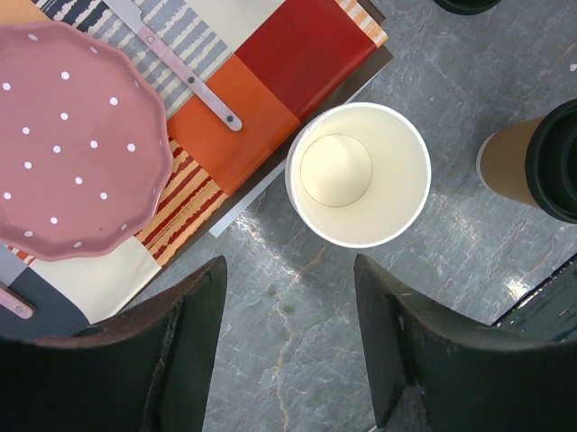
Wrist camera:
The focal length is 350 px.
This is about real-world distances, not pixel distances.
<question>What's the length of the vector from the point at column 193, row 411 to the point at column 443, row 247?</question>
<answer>Roughly 12.0 inches.</answer>
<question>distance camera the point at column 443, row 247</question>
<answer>Roughly 13.7 inches.</answer>
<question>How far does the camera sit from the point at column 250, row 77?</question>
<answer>Roughly 12.2 inches.</answer>
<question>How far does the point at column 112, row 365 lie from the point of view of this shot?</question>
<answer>Roughly 2.2 inches.</answer>
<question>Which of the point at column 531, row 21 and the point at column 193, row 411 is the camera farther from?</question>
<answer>The point at column 531, row 21.</answer>
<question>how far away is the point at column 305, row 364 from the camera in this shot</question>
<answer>Roughly 14.3 inches.</answer>
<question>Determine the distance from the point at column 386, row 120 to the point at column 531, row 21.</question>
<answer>Roughly 8.6 inches.</answer>
